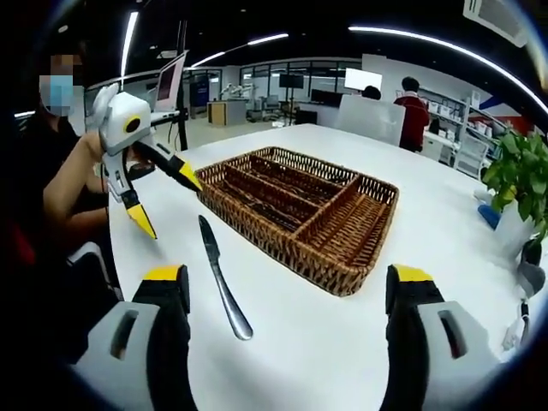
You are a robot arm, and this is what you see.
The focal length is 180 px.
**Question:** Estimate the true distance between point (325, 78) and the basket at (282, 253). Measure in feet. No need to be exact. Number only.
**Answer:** 18

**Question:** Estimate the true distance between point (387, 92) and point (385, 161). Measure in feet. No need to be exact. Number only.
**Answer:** 14

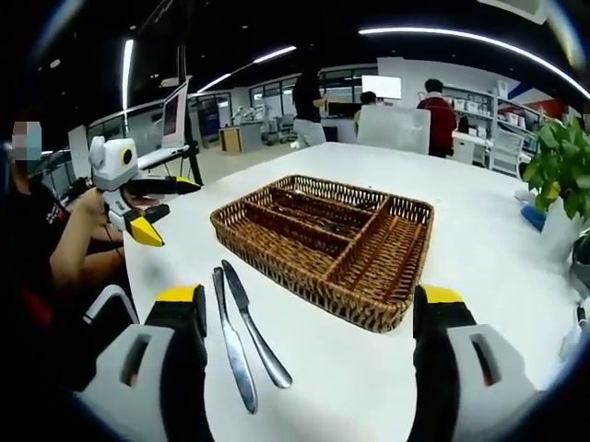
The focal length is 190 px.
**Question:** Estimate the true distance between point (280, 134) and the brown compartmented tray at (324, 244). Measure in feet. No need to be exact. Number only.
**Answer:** 17

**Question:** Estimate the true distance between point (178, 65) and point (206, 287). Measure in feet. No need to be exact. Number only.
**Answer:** 3

